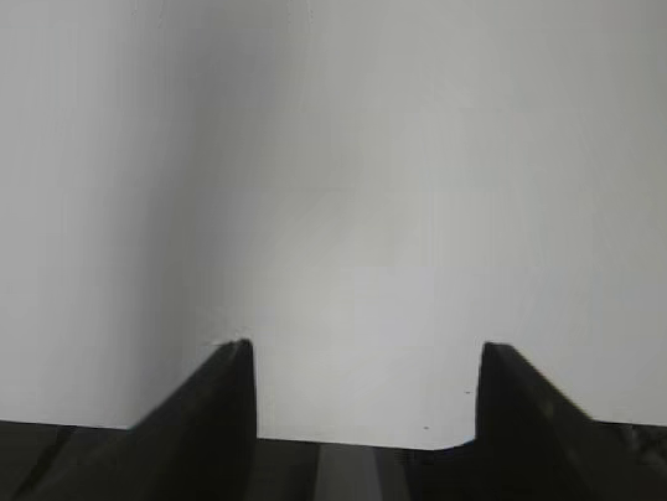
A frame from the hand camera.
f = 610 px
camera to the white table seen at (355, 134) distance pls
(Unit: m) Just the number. 0.319
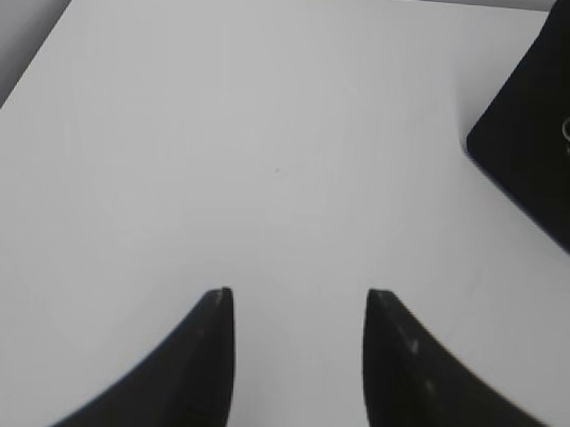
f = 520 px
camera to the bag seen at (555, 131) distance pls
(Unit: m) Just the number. 0.415
